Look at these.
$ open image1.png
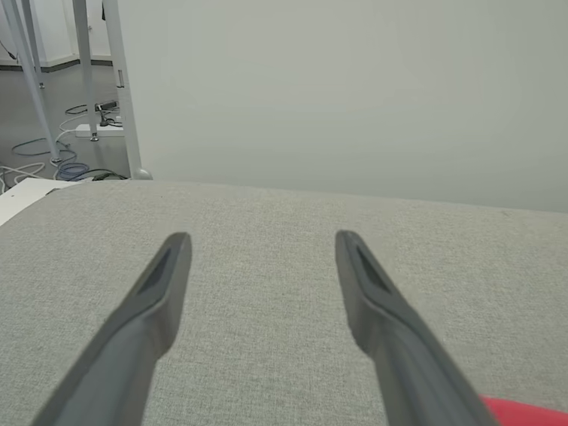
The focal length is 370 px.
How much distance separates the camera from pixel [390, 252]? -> 0.389 metres
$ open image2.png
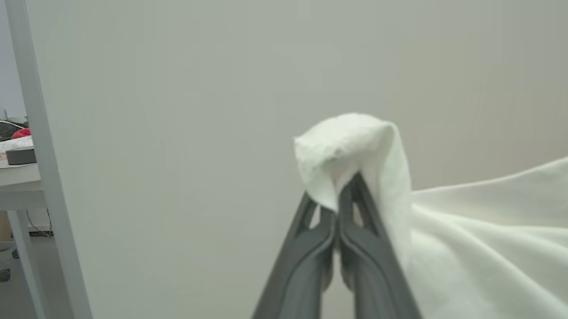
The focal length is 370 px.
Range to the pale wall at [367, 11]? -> 0.365 metres
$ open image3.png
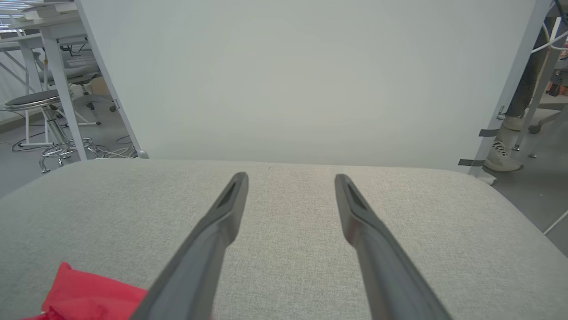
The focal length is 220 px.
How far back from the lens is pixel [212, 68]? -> 0.650 metres
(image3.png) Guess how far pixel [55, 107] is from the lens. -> 1.347 metres
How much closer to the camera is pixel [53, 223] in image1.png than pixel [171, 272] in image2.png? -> 0.067 metres
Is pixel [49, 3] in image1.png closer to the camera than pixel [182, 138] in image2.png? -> No
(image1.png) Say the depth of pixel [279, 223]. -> 0.428 metres
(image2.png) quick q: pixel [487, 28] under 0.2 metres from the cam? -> No
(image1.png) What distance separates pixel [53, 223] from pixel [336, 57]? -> 0.515 metres
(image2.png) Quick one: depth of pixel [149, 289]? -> 0.491 metres
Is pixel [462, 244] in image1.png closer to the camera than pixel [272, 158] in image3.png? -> Yes
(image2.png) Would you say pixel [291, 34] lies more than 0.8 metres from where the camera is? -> No
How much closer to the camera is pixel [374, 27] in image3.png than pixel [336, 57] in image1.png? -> 0.137 metres
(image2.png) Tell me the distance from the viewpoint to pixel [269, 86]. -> 0.396 metres
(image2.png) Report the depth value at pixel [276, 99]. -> 0.400 metres
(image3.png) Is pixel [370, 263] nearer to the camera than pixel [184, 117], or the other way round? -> Pixel [370, 263]
